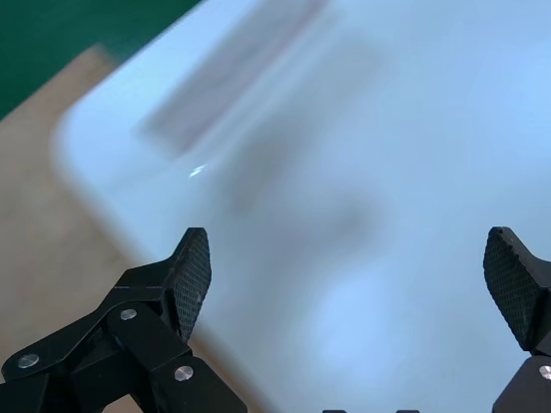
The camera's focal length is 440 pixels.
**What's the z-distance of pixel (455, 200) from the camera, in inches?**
About 12.1 in.

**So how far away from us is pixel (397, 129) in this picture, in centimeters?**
That's 30.8 cm.

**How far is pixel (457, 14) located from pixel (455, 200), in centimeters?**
Straight line: 14.0 cm.

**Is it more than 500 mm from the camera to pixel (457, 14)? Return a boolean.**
false

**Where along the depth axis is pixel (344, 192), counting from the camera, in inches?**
Pixel (344, 192) sits about 12.0 in away.

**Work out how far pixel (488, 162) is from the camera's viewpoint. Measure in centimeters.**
Close to 30.9 cm.

